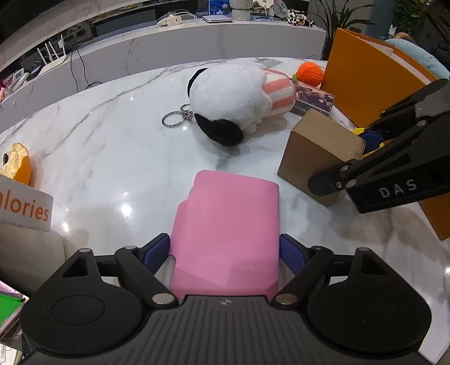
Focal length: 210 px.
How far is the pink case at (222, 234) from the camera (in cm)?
14.4
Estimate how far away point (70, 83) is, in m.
0.816
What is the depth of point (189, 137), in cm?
22.1
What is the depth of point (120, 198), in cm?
17.8
